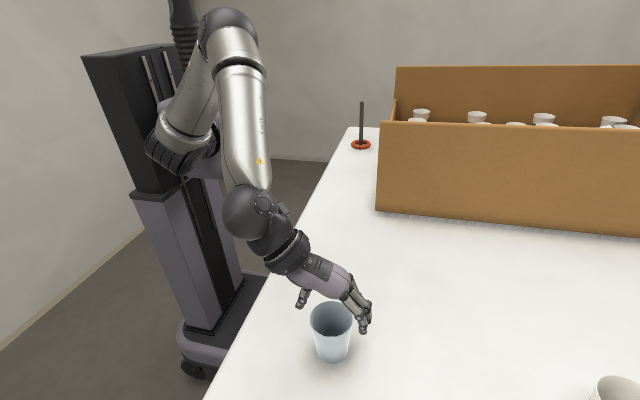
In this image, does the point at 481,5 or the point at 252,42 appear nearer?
the point at 252,42

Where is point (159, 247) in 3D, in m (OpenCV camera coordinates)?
(-0.483, 0.143, 0.927)

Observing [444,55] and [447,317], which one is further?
[444,55]

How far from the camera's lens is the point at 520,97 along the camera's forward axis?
1.28m

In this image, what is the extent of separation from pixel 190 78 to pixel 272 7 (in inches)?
85.70

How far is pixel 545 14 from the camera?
1930mm

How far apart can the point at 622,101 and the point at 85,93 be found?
2.51m

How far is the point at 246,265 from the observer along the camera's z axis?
176.3cm

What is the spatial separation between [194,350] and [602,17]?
2.82 metres

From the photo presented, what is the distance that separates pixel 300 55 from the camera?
2431 millimetres

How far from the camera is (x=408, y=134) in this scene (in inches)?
28.51

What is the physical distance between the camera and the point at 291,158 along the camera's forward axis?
116.10 inches

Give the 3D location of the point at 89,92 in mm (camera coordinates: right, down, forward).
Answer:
(-1272, -593, 1698)

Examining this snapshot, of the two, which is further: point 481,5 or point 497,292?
point 481,5

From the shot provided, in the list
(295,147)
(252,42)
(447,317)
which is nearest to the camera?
(252,42)

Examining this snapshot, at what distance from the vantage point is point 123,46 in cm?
187.2

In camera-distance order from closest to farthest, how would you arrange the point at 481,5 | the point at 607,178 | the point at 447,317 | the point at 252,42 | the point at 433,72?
the point at 252,42 → the point at 447,317 → the point at 607,178 → the point at 433,72 → the point at 481,5

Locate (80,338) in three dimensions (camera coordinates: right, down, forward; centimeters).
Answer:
(-109.7, 63.4, 141.0)

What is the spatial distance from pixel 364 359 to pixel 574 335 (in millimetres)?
363

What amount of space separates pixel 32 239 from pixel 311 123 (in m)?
1.99

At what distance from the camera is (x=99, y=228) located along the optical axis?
1.83 m

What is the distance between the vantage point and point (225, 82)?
404 millimetres

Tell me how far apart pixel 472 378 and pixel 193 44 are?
0.83m
